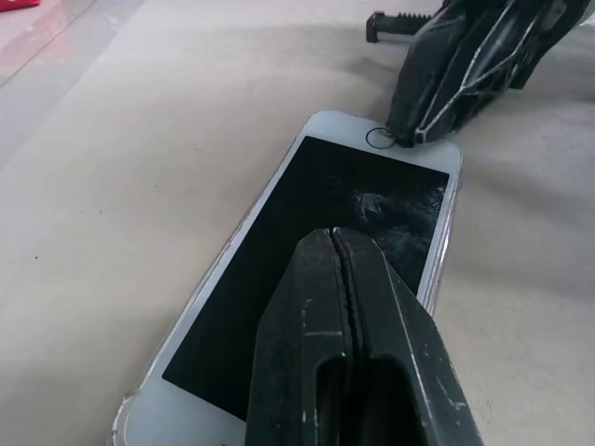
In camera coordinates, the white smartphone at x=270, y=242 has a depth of 11 cm.
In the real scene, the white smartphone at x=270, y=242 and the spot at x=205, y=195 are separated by 3 cm, point to point.
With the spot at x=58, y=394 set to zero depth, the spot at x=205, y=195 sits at 4 cm.
